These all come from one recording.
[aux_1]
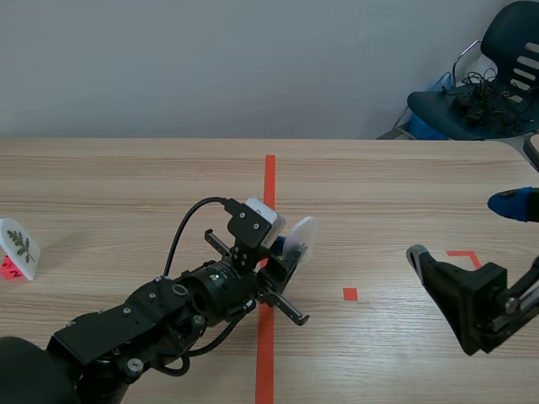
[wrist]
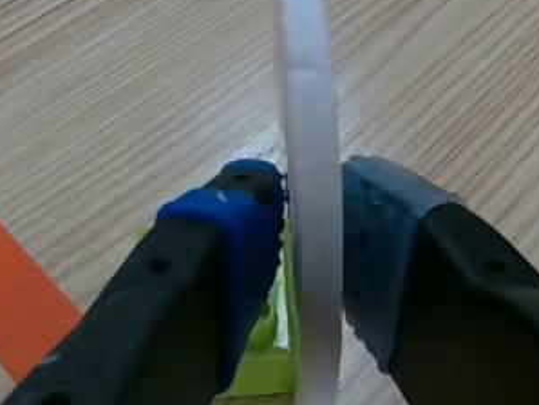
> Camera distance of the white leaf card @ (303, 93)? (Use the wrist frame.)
That's 0.11 metres.
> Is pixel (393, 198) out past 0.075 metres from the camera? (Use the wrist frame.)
Yes.
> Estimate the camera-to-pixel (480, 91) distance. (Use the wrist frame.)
About 0.20 metres.
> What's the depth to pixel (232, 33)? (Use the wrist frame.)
The camera is 0.21 metres from pixel (232, 33).
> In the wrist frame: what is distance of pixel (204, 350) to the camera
About 0.12 metres from the camera.
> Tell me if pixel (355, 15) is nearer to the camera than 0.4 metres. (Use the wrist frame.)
Yes.
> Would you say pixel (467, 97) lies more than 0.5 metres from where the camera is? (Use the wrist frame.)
No.
